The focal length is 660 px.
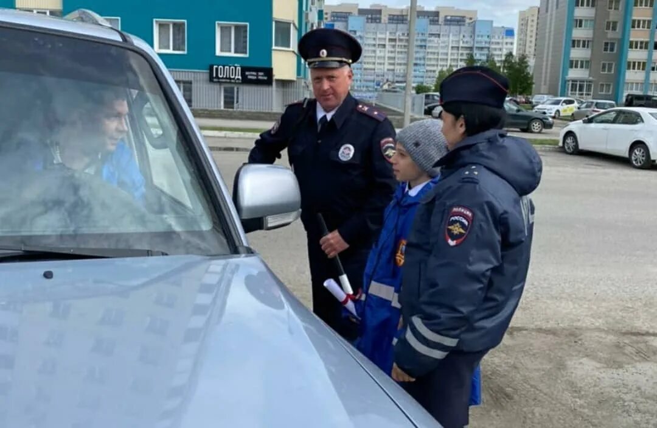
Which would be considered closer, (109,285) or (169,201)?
(109,285)

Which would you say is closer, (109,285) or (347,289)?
(109,285)

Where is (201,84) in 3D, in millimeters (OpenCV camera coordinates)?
(-6254, -6389, 32344)

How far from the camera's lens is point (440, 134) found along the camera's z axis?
2650 mm

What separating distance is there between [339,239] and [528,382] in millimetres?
1731

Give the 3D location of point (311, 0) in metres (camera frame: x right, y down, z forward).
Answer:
(-1.28, -15.75, 48.38)

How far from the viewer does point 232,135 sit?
2038cm

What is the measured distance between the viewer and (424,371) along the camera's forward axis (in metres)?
2.29

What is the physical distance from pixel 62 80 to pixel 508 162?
4.93ft

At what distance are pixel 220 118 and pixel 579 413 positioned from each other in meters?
26.0

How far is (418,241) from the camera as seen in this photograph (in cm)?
231

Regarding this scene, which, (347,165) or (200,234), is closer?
(200,234)

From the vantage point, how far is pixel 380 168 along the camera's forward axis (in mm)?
3301

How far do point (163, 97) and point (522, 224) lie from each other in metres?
1.32

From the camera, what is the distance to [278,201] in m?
2.38

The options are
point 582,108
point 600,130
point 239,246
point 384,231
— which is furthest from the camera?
point 582,108

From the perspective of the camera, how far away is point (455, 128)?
92.9 inches

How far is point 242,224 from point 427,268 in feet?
2.19

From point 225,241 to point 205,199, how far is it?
0.63 ft

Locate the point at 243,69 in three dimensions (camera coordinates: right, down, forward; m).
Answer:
(-4.15, -7.00, 31.84)

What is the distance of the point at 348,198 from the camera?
339cm

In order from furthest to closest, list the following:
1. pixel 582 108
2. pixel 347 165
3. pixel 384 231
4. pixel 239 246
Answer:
pixel 582 108 → pixel 347 165 → pixel 384 231 → pixel 239 246

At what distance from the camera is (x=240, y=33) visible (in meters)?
32.2
